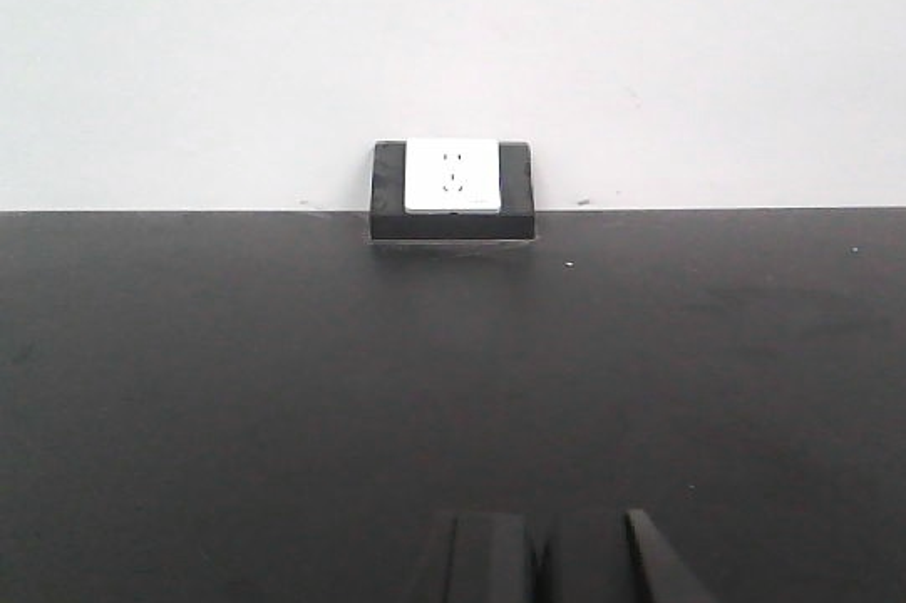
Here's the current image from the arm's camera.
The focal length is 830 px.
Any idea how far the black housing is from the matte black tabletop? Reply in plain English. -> About 39.5 centimeters, straight-line.
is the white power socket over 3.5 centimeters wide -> yes
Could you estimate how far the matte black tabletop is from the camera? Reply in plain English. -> About 54.1 centimeters from the camera.
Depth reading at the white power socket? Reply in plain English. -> Roughly 74.8 centimeters.
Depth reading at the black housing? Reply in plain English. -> 73.9 centimeters.
